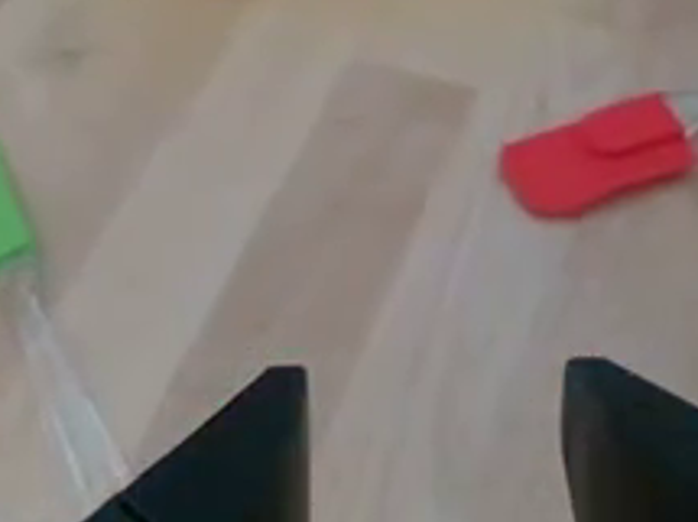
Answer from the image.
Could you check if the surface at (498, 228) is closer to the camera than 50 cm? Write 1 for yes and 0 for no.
1
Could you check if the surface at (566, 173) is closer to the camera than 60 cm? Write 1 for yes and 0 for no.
1
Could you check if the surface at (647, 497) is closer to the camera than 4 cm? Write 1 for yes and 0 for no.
0
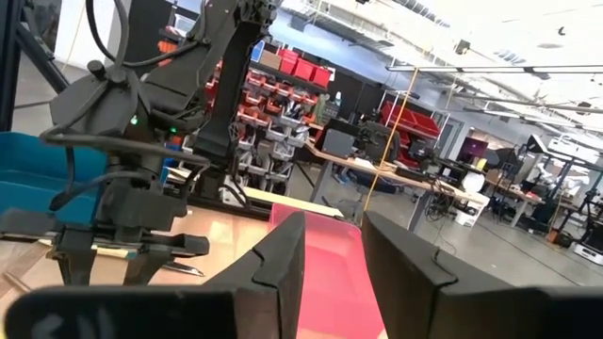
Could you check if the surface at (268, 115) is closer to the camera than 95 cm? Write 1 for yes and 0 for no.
0
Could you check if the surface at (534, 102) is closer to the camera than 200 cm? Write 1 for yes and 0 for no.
0
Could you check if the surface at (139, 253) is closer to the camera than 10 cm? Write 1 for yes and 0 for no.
0
